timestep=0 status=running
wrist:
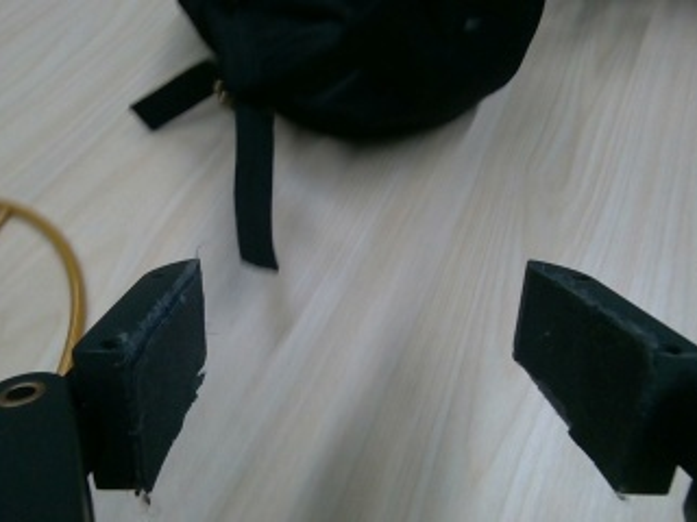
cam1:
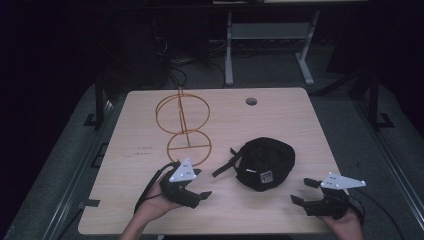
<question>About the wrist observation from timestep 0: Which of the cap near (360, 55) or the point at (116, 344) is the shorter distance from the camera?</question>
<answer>The point at (116, 344).</answer>
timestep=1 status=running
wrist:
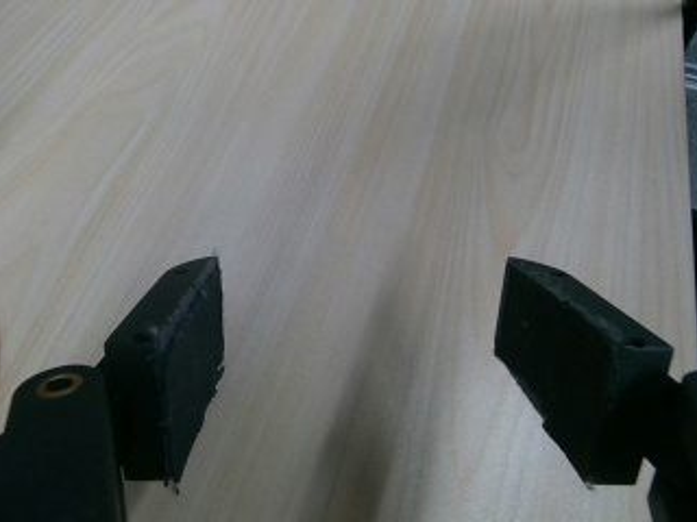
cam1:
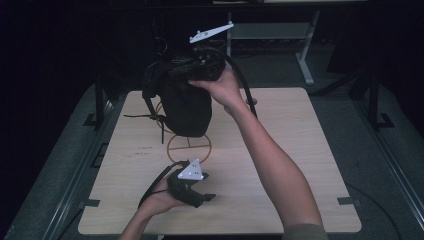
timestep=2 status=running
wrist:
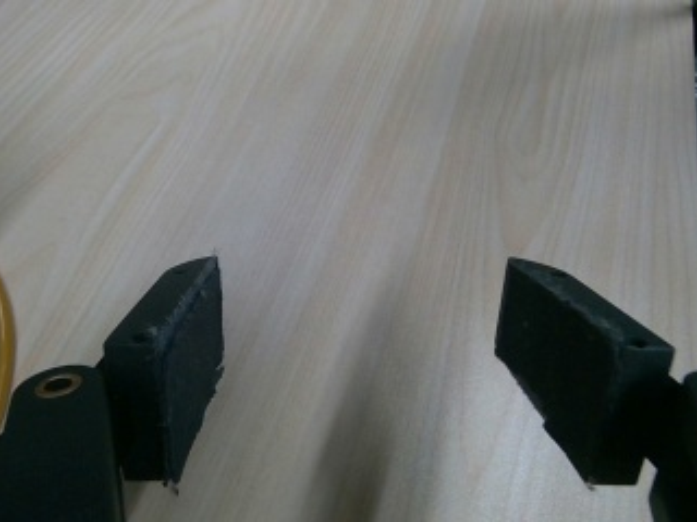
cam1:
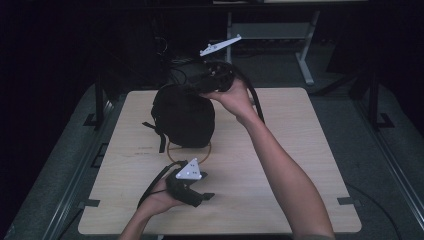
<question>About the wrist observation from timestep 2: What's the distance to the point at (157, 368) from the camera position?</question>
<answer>68 millimeters.</answer>
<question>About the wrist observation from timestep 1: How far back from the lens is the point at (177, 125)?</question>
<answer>203 millimeters.</answer>
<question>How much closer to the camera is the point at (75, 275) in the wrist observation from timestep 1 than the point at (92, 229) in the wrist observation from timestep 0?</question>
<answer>40 millimeters.</answer>
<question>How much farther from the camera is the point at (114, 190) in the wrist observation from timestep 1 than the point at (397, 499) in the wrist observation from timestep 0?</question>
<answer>30 millimeters.</answer>
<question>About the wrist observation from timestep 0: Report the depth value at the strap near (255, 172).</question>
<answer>187 millimeters.</answer>
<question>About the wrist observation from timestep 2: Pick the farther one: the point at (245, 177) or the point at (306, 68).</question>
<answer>The point at (306, 68).</answer>
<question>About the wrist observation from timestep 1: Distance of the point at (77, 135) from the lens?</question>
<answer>197 millimeters.</answer>
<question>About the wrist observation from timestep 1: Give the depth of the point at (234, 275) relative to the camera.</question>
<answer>172 millimeters.</answer>
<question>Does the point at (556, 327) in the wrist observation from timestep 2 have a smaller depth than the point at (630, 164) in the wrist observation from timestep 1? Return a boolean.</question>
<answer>True</answer>
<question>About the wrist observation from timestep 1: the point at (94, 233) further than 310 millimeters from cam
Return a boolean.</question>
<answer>False</answer>
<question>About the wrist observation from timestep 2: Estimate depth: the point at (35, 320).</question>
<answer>160 millimeters.</answer>
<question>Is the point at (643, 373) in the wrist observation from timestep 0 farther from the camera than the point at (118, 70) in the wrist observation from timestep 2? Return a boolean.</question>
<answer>False</answer>
